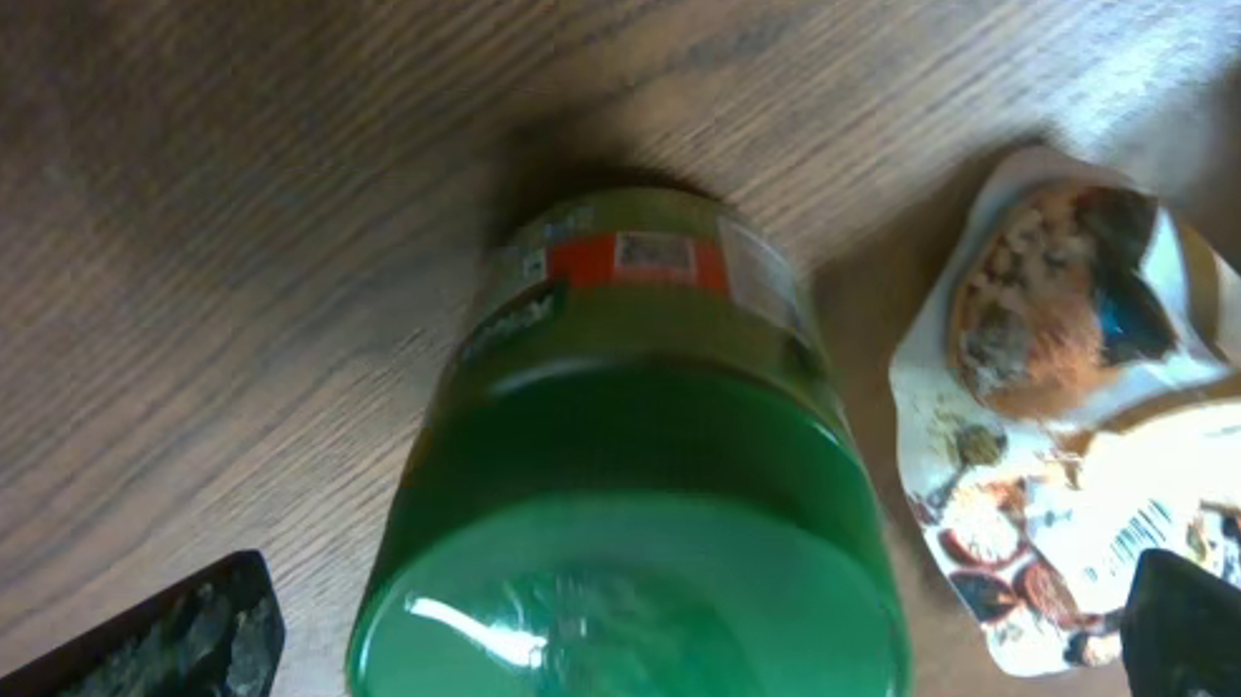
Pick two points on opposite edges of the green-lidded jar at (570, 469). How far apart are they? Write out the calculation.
Real size ≈ 5.6 cm
Opposite edges: (406, 469), (862, 469)
Size in pixels = 862 - 406 = 456 px
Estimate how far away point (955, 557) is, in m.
0.183
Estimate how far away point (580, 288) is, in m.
0.115
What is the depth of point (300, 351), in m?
0.166
